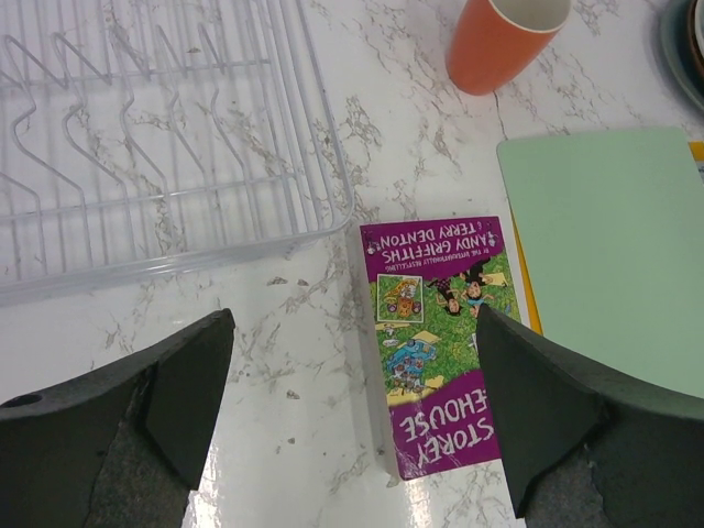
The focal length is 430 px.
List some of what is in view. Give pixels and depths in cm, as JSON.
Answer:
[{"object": "dish rack", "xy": [154, 132], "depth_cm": 36.4}, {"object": "orange cup", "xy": [501, 39], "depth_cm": 35.3}, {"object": "green board", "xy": [616, 253], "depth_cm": 41.5}, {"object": "purple book", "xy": [440, 330], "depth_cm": 34.6}]

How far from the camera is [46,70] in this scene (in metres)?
0.355

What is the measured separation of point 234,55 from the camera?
1.301 feet

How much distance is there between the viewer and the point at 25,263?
320 millimetres

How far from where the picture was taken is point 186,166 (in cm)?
36.2

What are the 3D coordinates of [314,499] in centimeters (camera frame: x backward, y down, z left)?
(-32.1, 17.6, 3.3)

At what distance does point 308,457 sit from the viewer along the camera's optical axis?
0.327 m

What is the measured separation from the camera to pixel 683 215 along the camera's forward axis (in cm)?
43.3

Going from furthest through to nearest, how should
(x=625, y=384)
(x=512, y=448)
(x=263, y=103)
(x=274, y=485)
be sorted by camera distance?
(x=263, y=103) > (x=274, y=485) > (x=512, y=448) > (x=625, y=384)

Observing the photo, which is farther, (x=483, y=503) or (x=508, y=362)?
(x=483, y=503)

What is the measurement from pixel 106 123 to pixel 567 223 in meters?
0.426

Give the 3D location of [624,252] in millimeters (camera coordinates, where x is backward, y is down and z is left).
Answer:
(-416, -13, -259)

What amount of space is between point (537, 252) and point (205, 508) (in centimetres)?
35.1

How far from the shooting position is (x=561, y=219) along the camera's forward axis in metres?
0.417

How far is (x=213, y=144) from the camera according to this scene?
372 mm

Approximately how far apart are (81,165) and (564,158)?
44.3 centimetres

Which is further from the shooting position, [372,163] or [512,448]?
[372,163]

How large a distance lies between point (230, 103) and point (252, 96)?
0.021 metres
